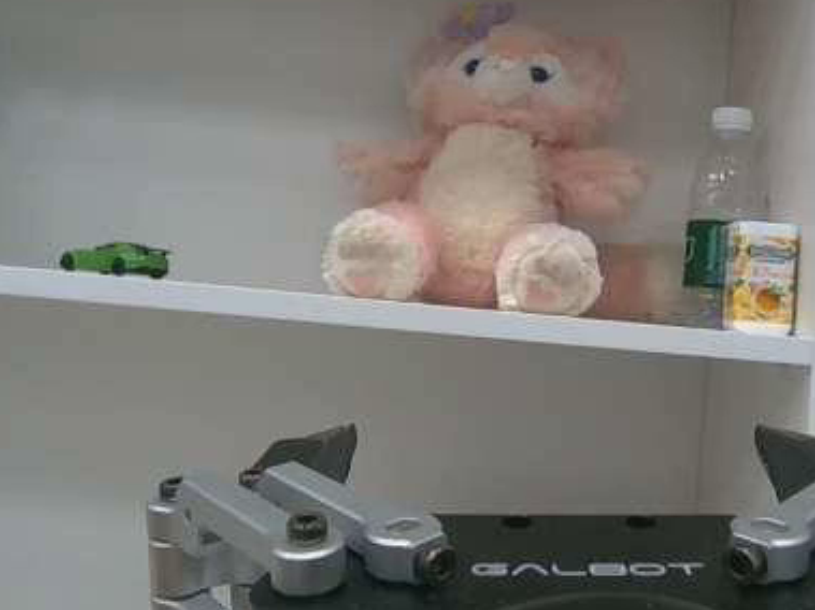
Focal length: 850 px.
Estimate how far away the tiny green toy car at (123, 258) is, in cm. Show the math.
Real size ≈ 7.8 cm
Endpoints: (63, 253), (166, 262)
Size in the image = √((166 - 63)² + (262 - 253)²) = 103 px
Distance = focal length · real size / size in the image = 850 · 7.8 / 103 = 64.4 cm
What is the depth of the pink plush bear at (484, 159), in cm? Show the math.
Real size ≈ 20.8 cm
Endpoints: (392, 144), (642, 185)
Size in the image = √((642 - 392)² + (185 - 144)²) = 253 px
Distance = focal length · real size / size in the image = 850 · 20.8 / 253 = 69.9 cm
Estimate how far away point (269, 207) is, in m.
0.79
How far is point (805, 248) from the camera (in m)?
0.60
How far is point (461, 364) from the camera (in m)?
0.79
